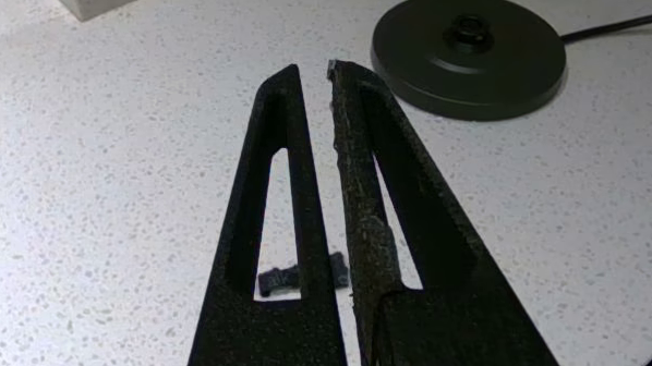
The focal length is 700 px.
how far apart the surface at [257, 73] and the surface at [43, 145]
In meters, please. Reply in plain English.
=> That's roughly 0.158 meters.
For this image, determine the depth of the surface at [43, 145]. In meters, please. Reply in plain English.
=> The depth is 0.459 meters.
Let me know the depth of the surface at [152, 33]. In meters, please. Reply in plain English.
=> I'd say 0.542 meters.
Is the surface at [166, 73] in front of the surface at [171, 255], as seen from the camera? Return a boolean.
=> False
